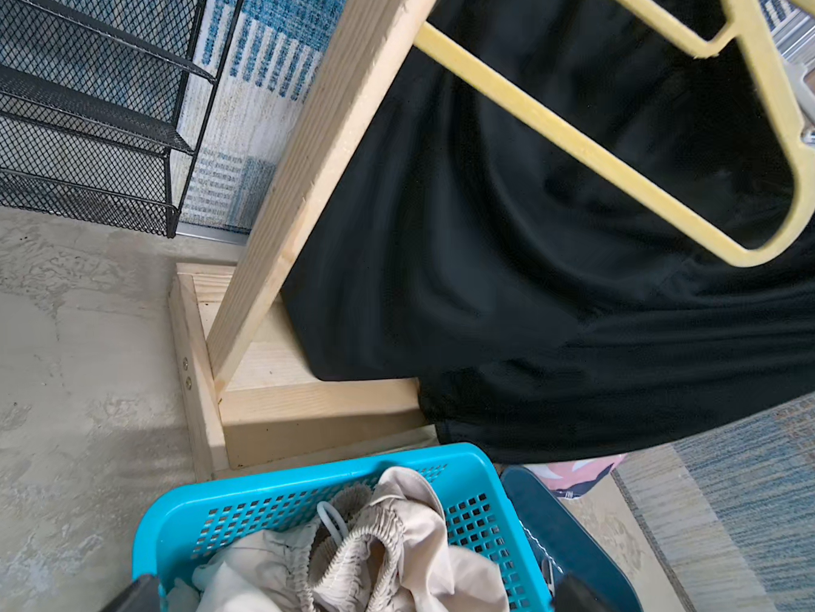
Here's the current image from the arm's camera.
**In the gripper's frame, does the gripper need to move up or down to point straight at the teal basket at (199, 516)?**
Down

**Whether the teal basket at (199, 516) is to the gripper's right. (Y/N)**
N

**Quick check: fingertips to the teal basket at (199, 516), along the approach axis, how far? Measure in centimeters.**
Around 13.6 centimeters

